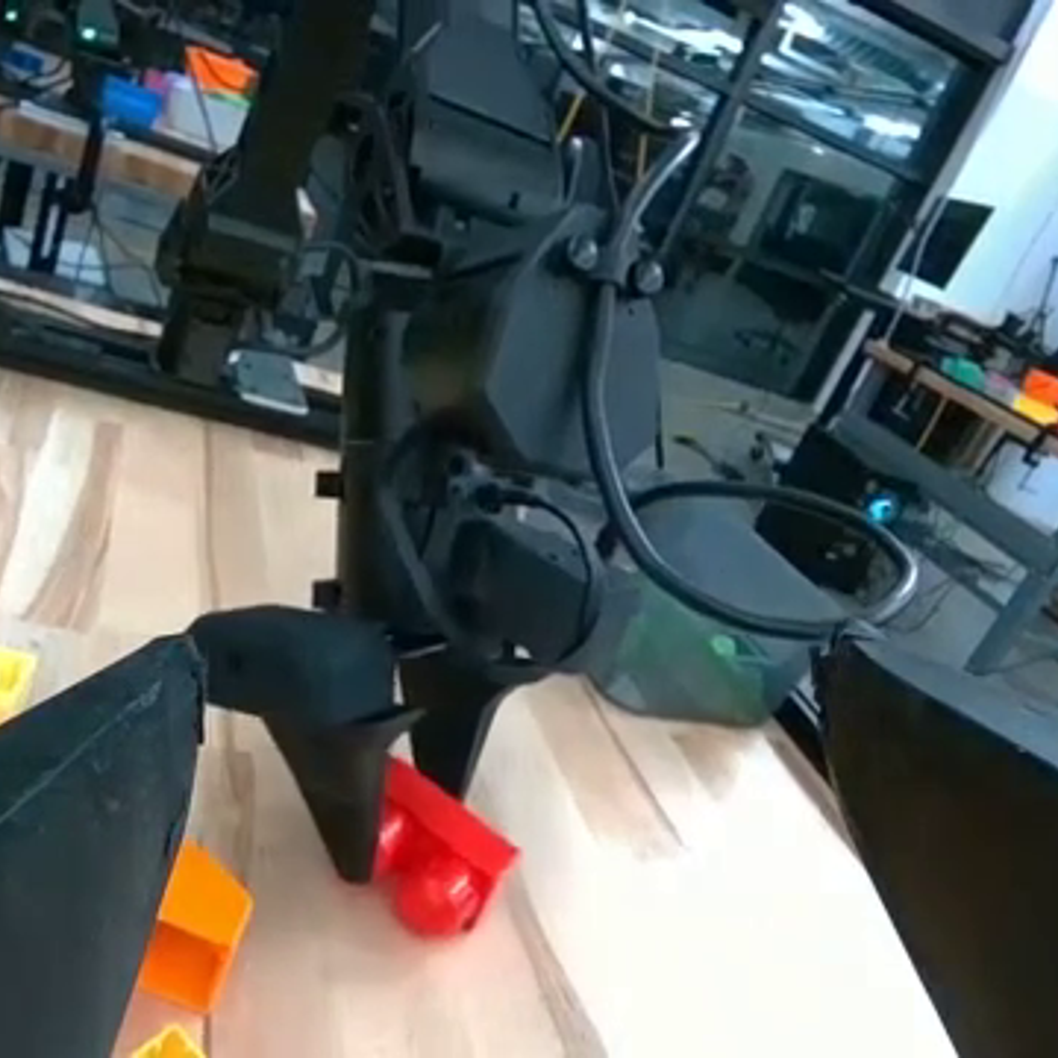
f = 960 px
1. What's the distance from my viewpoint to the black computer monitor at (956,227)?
approximately 171.8 inches
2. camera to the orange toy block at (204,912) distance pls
approximately 11.0 inches
